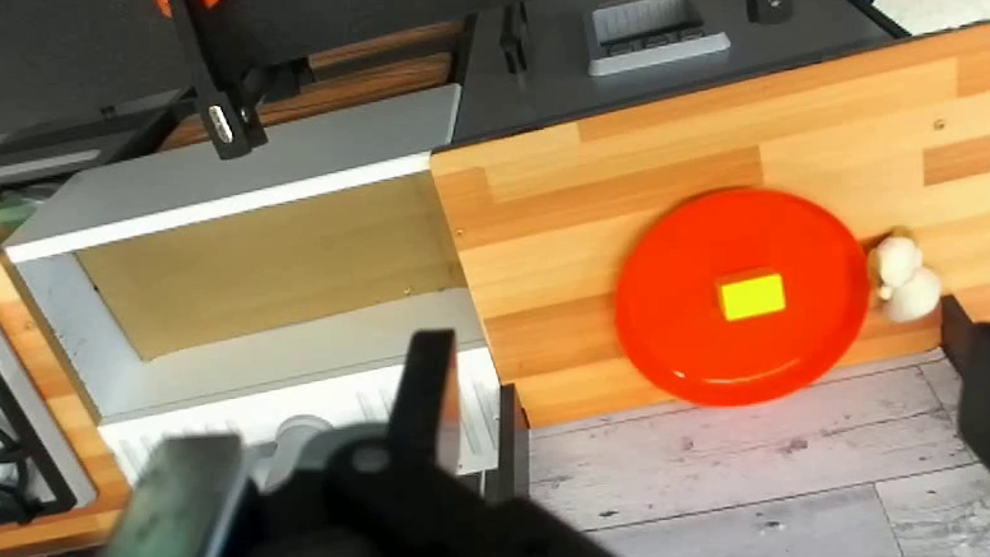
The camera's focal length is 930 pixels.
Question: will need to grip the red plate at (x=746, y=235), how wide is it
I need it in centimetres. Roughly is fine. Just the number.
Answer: 19

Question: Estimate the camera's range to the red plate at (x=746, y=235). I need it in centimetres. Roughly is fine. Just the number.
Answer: 67

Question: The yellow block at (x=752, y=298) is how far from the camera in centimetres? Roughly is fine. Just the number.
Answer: 69

